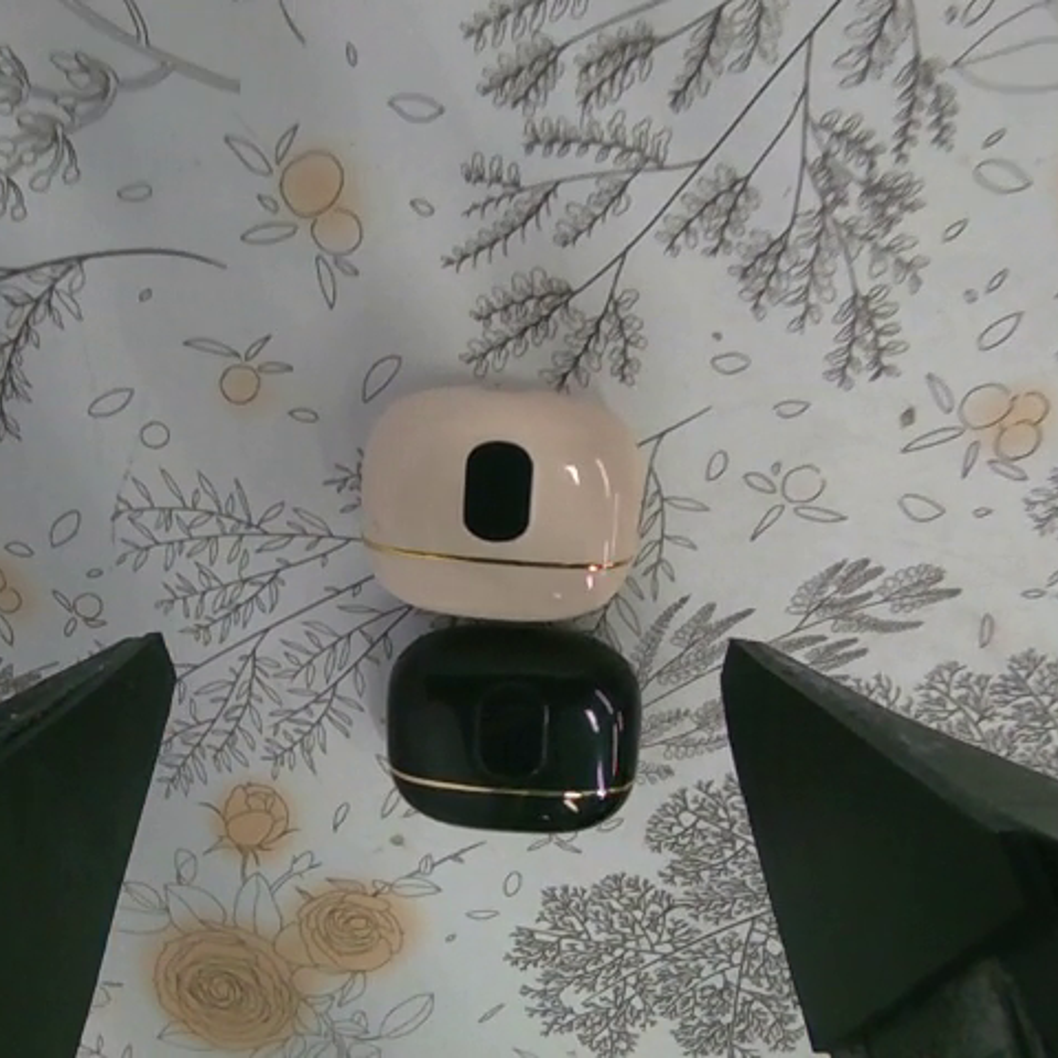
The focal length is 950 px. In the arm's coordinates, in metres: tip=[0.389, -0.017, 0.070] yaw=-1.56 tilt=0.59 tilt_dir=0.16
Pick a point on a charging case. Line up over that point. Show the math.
Charging case: pixel (501, 468)
Going straight down, the gripper lands at: (462, 587)
Gap right in the image ≈ 0.006 m
Gap up in the image ≈ 0.024 m
Image right, in the arm's axes = (cos(yaw), sin(yaw)) = (cos(-1.56), sin(-1.56)) = (0.011, -1.000)
Image up, in the arm's axes = (-sin(yaw), cos(yaw)) = (1.000, 0.011)
Move = gap right · image right + gap up · image up = 0.006 · (0.011, -1.000) + 0.024 · (1.000, 0.011) = (0.024, -0.006) m
Goal = tip + move = (0.389, -0.017) + (0.024, -0.006) = (0.413, -0.023) m
Length of the move = √(0.024² + (-0.006)²) = 0.025 m
Lined up already (within 0.02 m)? 0.025 ≥ 0.02, so no
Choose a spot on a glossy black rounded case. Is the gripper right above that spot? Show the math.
Glossy black rounded case: pixel (512, 699)
Going straight down, the gripper lands at: (462, 587)
Gap right in the image ≈ 0.010 m
Gap up in the image ≈ -0.024 m
Image right, in the arm's axes = (cos(yaw), sin(yaw)) = (cos(-1.56), sin(-1.56)) = (0.011, -1.000)
Image up, in the arm's axes = (-sin(yaw), cos(yaw)) = (1.000, 0.011)
Move = gap right · image right + gap up · image up = 0.010 · (0.011, -1.000) + (-0.024) · (1.000, 0.011) = (-0.024, -0.010) m
Goal = tip + move = (0.389, -0.017) + (-0.024, -0.010) = (0.365, -0.027) m
Length of the move = √((-0.024)² + (-0.010)²) = 0.026 m
Lined up (within 0.02 m)? 0.026 ≥ 0.02, so no
